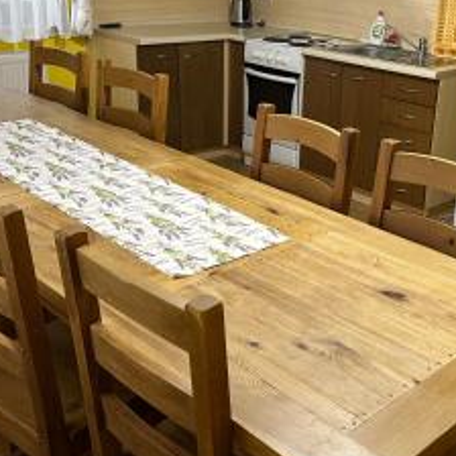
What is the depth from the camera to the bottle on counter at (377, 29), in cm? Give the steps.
Opposite edges: (383, 10), (373, 44)
Actual size across the line of sight ≈ 21.7 cm
Size in pixels = √((383 - 373)² + (44 - 10)²) = 35 px
Focal length ≈ 700 px
Depth = focal length · actual size / size in pixels = 700 · 21.7 / 35 = 434.0 cm
